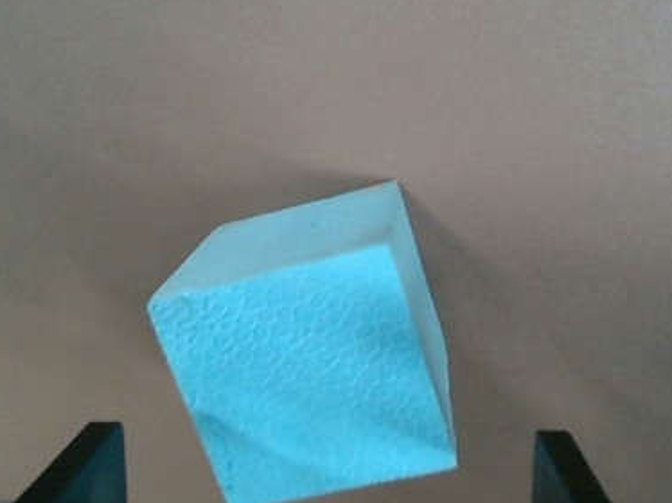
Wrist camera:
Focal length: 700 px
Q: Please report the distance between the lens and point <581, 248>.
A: 8.0 in
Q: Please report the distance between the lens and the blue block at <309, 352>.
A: 6.0 in
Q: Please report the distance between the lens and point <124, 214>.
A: 8.6 in
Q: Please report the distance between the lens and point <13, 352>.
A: 9.5 in
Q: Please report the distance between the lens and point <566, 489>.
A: 5.0 in
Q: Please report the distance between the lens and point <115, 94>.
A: 8.1 in
